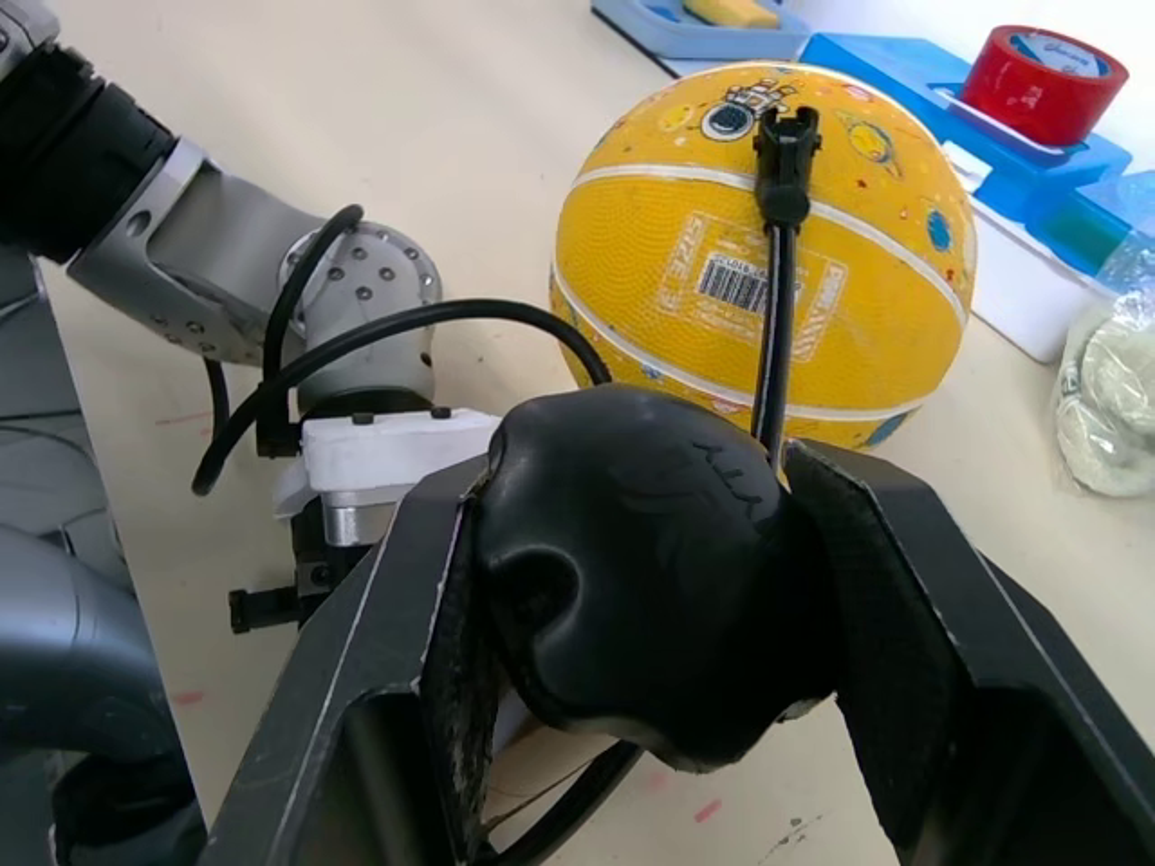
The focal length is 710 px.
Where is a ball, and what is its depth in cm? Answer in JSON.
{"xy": [663, 251], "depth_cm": 22.2}
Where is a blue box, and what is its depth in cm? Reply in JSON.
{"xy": [915, 73], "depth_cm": 52.1}
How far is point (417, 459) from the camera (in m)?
0.177
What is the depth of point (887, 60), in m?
0.524
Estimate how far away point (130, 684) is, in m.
0.404
